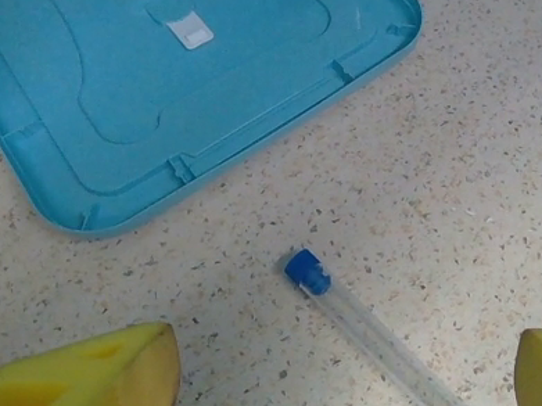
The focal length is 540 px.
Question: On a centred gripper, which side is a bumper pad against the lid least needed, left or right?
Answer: Right

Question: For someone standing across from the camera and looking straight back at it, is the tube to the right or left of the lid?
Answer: Left

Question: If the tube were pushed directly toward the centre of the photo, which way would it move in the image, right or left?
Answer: Left

